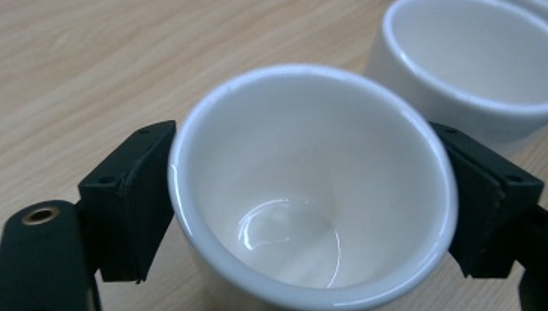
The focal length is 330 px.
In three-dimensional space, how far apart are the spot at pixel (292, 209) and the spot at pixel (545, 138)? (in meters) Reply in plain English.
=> The segment joining the spot at pixel (292, 209) and the spot at pixel (545, 138) has a length of 0.153 meters.
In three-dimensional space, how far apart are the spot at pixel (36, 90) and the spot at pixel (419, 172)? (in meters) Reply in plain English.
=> The segment joining the spot at pixel (36, 90) and the spot at pixel (419, 172) has a length of 0.190 meters.
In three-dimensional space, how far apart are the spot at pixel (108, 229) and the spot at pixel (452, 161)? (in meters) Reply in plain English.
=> The segment joining the spot at pixel (108, 229) and the spot at pixel (452, 161) has a length of 0.083 meters.
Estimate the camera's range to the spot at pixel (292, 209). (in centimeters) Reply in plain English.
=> The estimated depth of the spot at pixel (292, 209) from the camera is 13.2 centimeters.
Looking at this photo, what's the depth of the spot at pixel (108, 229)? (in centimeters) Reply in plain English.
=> Relative to the camera, the spot at pixel (108, 229) sits at a depth of 7.2 centimeters.
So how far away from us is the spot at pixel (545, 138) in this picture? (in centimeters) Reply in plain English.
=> The spot at pixel (545, 138) is at a depth of 17.8 centimeters.
